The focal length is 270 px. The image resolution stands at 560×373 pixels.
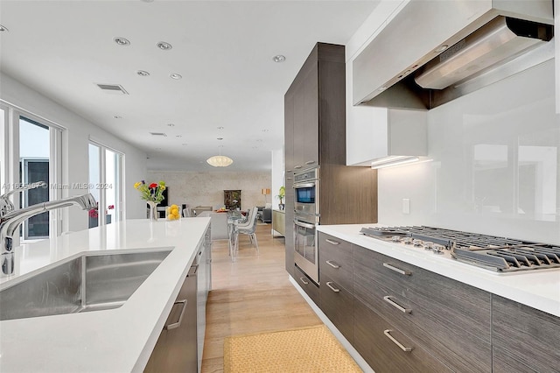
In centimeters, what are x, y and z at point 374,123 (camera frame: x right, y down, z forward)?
(71, -48, 207)

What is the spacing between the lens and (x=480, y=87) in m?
1.55

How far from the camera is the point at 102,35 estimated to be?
2.35 meters

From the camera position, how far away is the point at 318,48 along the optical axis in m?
2.49

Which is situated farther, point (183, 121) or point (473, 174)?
point (183, 121)

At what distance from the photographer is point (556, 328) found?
2.29 feet

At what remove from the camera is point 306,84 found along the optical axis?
2.79 m

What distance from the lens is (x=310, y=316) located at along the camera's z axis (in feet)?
8.44

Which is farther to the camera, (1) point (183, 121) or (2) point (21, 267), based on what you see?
(1) point (183, 121)

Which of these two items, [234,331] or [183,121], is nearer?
[234,331]

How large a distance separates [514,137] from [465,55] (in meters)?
0.47

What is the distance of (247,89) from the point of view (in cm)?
362

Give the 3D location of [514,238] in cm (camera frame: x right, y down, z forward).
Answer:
(114, 25, 133)

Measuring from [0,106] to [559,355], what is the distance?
4913 millimetres

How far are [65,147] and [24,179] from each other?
1.03 m

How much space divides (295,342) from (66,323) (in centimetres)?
187

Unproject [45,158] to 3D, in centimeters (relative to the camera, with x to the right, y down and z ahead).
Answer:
(-352, -41, 409)

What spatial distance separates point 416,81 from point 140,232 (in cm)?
212

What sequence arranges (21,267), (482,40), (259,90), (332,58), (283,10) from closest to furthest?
1. (21,267)
2. (482,40)
3. (283,10)
4. (332,58)
5. (259,90)

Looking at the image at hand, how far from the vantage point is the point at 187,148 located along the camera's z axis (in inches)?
312

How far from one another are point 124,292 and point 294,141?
237 centimetres

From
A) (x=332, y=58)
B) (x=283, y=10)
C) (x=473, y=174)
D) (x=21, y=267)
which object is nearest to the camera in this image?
(x=21, y=267)

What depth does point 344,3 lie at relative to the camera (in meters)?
1.98
